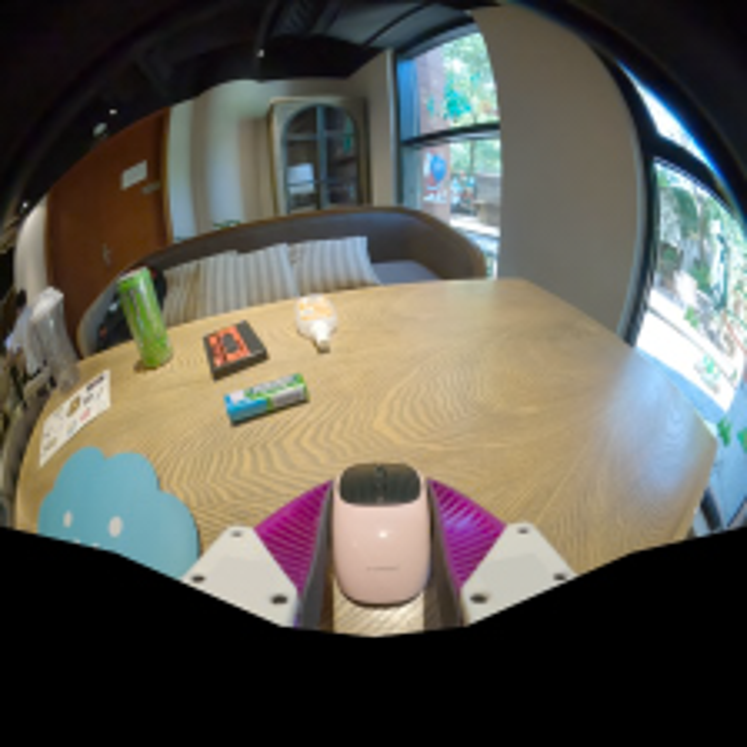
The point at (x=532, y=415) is 0 centimeters above the table.
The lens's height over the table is 19 centimeters.
